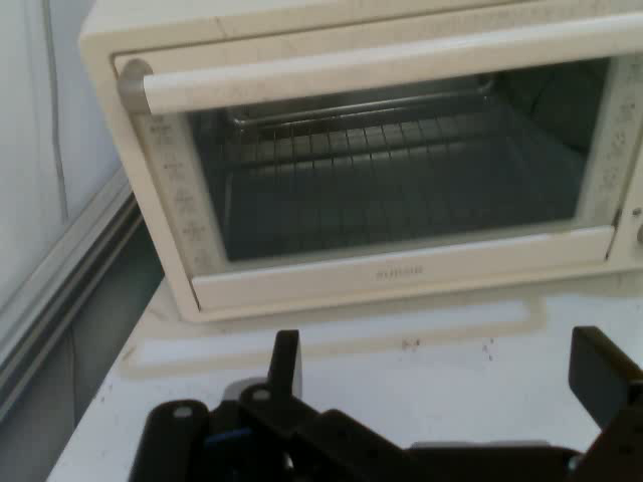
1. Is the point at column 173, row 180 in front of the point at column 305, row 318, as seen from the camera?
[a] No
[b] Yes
b
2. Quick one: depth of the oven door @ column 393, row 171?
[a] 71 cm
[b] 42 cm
a
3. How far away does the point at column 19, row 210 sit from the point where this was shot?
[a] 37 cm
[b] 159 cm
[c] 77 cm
c
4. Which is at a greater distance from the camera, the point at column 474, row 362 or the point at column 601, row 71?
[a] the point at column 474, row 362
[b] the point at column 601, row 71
a
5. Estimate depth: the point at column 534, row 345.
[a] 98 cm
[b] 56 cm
b
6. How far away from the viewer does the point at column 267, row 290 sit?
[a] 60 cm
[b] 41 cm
a
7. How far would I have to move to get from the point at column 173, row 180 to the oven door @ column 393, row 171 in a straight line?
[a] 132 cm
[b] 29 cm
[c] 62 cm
b
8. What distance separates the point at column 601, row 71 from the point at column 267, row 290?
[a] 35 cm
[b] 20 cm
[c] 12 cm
a
